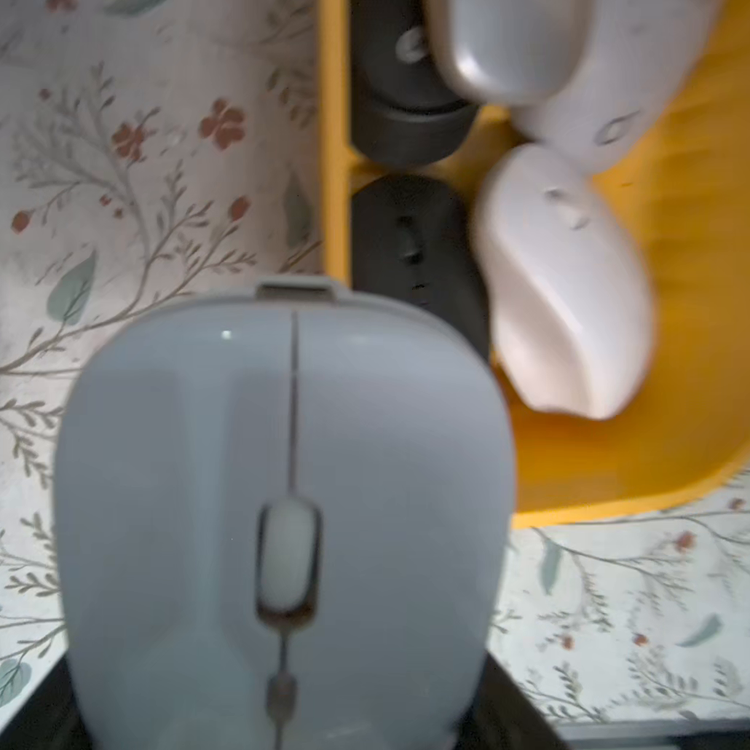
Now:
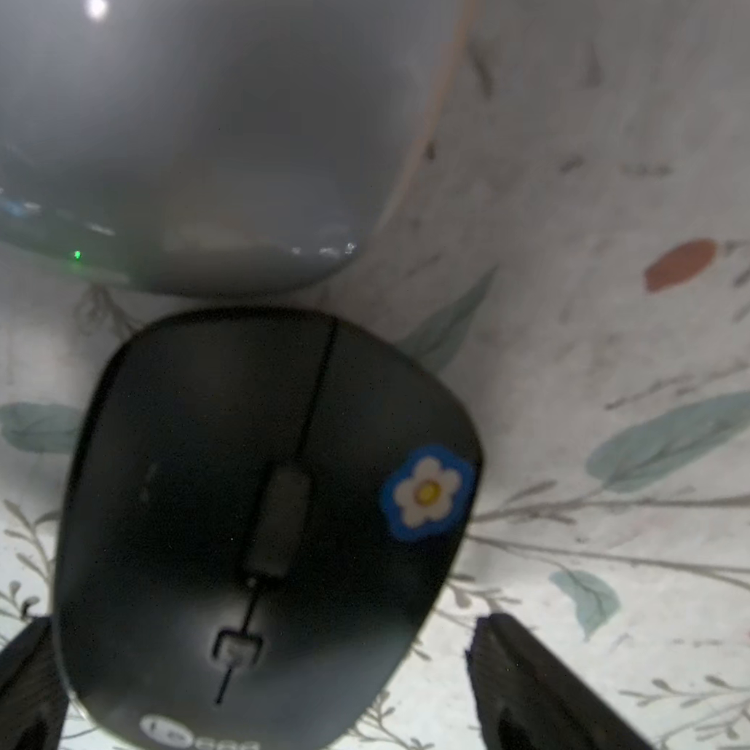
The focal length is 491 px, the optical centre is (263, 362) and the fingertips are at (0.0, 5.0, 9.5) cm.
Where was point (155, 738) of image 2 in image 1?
out of view
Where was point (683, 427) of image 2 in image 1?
[72, 286]
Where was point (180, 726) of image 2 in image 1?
out of view
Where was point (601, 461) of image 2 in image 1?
[52, 311]
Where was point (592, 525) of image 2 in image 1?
[73, 349]
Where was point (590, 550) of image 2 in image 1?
[82, 365]
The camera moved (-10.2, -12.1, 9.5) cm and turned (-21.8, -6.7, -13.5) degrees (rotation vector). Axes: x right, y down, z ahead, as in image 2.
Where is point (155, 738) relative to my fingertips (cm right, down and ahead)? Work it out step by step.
Same point in image 1: out of view, so can't triangulate
Depth ≈ 8.1 cm
Right of the camera ≈ -1.8 cm
Down from the camera ≈ 5.8 cm
From the fingertips = (right, down, depth) − fingertips = (-1.8, 5.8, 8.1) − (0.0, 5.0, 9.5) = (-1.8, 0.8, -1.4) cm
Between the fingers? yes
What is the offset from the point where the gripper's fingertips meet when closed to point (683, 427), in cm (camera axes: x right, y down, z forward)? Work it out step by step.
Same point in image 1: (72, 286)
Lens distortion: small
Without the rotation = (72, 286) rotated by (21.8, 6.7, 13.5) degrees = (160, 37)
Shift in x = 160 − 683 = -523 px
Pixels from centre = 160 − 263 = -103 px
Depth = (focal length × move right − pixels from centre × move ahead) ÷ shift = (491 × (-10.2) − (-103) × 9.5) ÷ (-523) = (-5008.2 − (-978.5)) ÷ (-523) = -4029.7 ÷ (-523) = 7.7 cm
Right of the camera = (x − centre x) × depth ÷ focal length = (683 − 263) × 7.7 ÷ 491 = 6.6 cm
Down from the camera = (y − centre y) × depth ÷ focal length = (427 − 362) × 7.7 ÷ 491 = 1.0 cm
From the fingertips = (right, down, depth) − fingertips = (6.6, 1.0, 7.7) − (0.0, 5.0, 9.5) = (6.6, -4.0, -1.8) cm
Between the fingers? no
